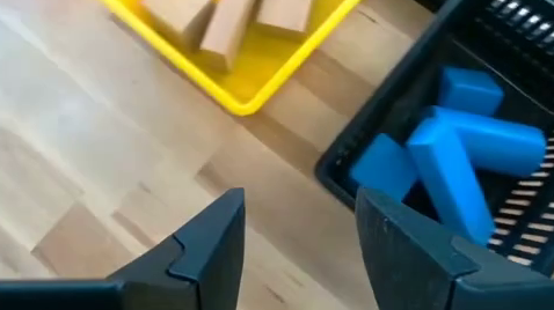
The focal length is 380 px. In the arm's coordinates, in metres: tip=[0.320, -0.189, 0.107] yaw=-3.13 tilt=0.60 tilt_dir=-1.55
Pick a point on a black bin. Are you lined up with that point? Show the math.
Black bin: at (540, 67)
Going straight down, the gripper lands at: (285, 218)
Error right in the image ≈ 0.153 m
Error up in the image ≈ 0.087 m
Image right, in the arm's axes = (cos(yaw), sin(yaw)) = (cos(-3.13), sin(-3.13)) = (-1.000, -0.012)
Image up, in the arm's axes = (-sin(yaw), cos(yaw)) = (0.012, -1.000)
Move = error right * image right + error up * image up = 0.153 * (-1.000, -0.012) + 0.087 * (0.012, -1.000) = (-0.152, -0.089) m
Target = tip + move = (0.320, -0.189) + (-0.152, -0.089) = (0.168, -0.278) m
Length of the move = sqrt((-0.152)^2 + (-0.089)^2) = 0.176 m
Lined up (within 0.02 m)? 0.176 >= 0.02, so no
